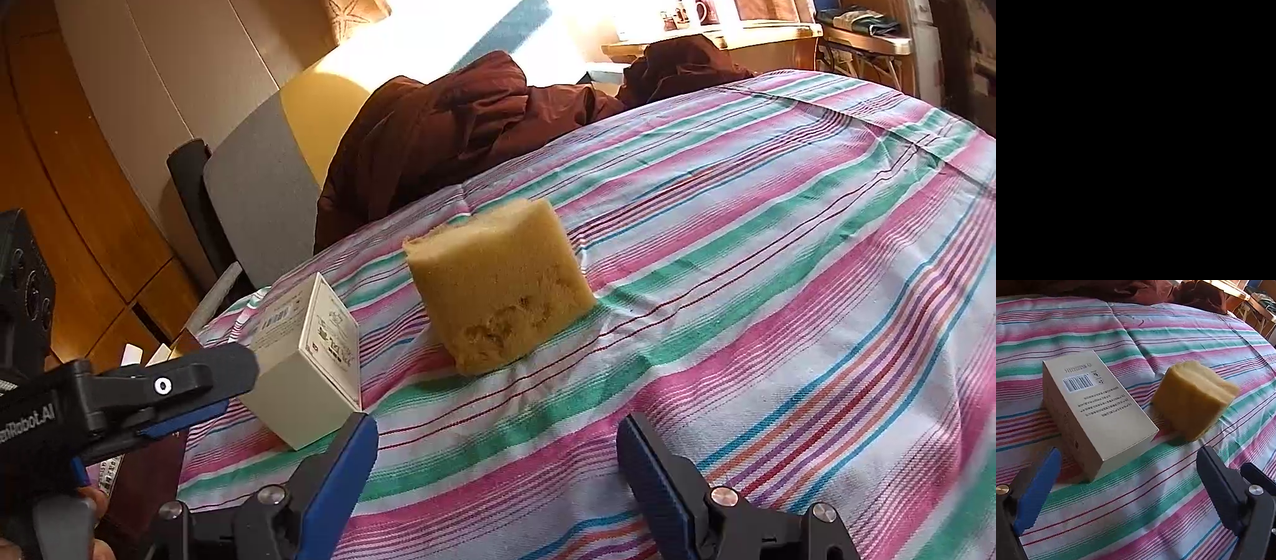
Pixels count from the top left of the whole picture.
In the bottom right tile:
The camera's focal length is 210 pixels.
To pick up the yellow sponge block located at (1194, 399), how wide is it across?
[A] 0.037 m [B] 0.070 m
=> B
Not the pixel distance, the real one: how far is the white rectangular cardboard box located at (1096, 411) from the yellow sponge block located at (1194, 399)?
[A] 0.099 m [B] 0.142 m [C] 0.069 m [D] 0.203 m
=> A
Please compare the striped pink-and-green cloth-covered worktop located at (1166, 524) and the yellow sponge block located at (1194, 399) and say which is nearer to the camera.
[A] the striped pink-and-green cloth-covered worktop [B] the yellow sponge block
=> A
